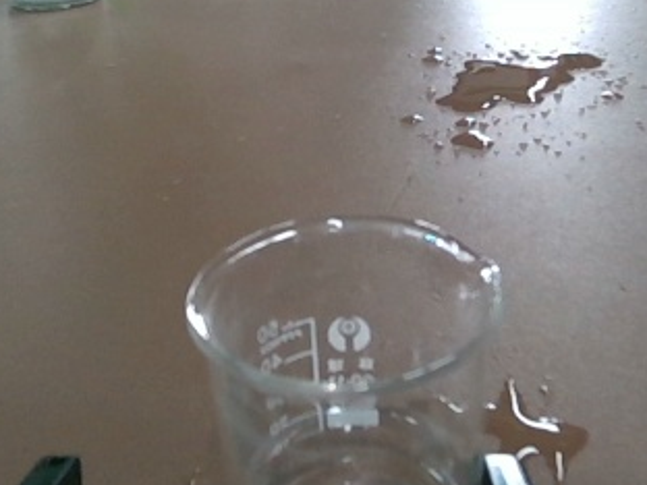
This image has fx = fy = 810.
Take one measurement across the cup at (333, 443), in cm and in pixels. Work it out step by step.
Actual size ≈ 5.1 cm
Edge pixels: (224, 443), (482, 443)
Size in pixels = 482 - 224 = 258 px
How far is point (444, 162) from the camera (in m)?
0.312
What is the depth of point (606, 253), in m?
0.245
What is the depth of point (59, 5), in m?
0.576
